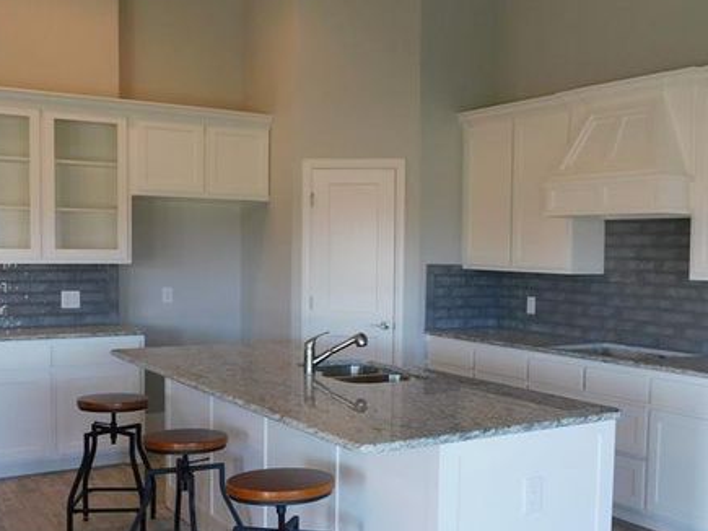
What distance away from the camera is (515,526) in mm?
2786

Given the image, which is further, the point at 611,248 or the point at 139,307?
the point at 139,307

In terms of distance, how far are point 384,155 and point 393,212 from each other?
390mm

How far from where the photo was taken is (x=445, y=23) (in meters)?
5.94

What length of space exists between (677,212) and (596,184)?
0.54 metres

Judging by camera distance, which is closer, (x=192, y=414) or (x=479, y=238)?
(x=192, y=414)

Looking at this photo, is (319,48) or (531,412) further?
(319,48)

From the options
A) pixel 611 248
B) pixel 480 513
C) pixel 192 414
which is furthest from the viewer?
pixel 611 248

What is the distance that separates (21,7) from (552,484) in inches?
187

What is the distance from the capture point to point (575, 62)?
5501 millimetres

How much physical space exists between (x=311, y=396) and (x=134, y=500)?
2267 mm

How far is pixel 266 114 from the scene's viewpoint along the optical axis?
641cm

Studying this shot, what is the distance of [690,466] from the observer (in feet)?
13.2

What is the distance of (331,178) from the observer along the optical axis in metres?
6.01

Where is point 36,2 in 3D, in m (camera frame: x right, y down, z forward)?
(-2.04, -1.70, 5.91)

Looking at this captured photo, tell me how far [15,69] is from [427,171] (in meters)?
2.73

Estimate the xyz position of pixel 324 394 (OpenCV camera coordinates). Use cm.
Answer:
(-11, 49, 325)

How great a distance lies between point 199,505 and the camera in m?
4.43

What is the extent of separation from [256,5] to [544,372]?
3.57m

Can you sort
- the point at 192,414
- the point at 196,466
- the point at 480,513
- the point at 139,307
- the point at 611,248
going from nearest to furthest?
1. the point at 480,513
2. the point at 196,466
3. the point at 192,414
4. the point at 611,248
5. the point at 139,307

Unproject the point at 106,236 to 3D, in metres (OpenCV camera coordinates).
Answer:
(-1.66, -0.19, 6.05)

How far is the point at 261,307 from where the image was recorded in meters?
6.49

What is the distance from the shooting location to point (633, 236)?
200 inches
